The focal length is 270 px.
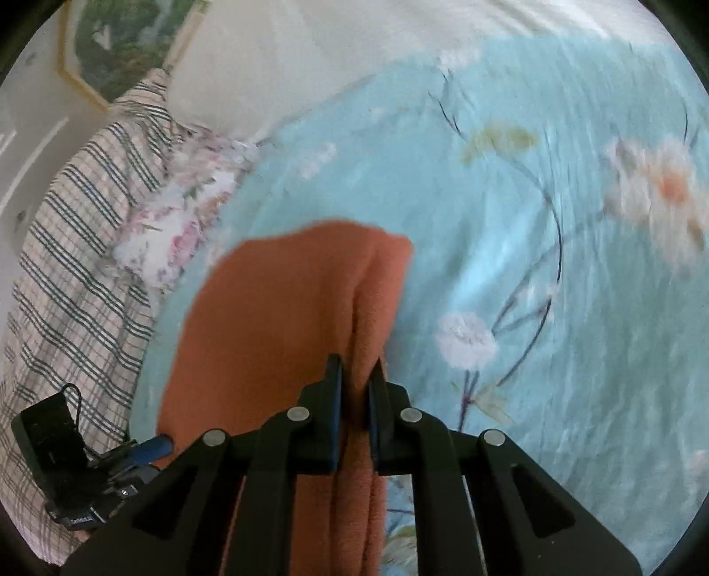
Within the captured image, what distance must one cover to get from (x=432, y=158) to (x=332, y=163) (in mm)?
138

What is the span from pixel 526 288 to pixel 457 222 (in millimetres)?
65

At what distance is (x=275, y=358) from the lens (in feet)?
0.473

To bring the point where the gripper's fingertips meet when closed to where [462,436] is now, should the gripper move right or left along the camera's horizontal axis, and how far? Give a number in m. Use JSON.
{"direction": "right", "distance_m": 0.034}

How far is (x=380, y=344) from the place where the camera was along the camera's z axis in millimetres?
112

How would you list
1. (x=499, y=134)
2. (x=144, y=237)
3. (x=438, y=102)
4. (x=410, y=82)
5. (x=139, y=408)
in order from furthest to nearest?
(x=144, y=237), (x=139, y=408), (x=410, y=82), (x=438, y=102), (x=499, y=134)

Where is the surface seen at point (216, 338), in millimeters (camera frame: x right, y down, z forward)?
(-104, 35, 188)

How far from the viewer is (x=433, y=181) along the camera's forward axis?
193 millimetres

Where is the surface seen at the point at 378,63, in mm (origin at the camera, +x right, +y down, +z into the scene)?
(39, -344, 300)

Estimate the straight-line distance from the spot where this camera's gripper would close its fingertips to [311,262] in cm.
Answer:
7.1

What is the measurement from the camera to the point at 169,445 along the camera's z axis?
0.560 ft

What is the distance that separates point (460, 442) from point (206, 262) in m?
0.495

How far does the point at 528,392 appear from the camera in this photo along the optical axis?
0.320ft

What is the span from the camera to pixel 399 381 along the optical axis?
0.137m

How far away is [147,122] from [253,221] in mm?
563

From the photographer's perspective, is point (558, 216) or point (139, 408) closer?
point (558, 216)

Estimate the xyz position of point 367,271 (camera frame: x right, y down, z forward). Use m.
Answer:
(0.008, -0.010, 0.131)

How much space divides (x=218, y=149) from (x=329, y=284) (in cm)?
64.2

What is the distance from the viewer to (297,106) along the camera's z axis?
42.0 cm

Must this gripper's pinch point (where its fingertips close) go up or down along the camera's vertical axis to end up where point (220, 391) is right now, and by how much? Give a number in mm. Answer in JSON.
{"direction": "down", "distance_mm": 27}

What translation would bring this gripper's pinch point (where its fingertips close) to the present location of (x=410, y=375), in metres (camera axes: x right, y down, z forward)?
(0.030, 0.006, 0.006)

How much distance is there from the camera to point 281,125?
473 millimetres

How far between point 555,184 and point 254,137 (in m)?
0.608

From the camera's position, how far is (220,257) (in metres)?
0.413

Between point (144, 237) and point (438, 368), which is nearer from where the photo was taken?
point (438, 368)

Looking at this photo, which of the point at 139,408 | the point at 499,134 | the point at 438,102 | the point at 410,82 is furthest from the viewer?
the point at 139,408

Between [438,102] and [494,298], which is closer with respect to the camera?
[494,298]
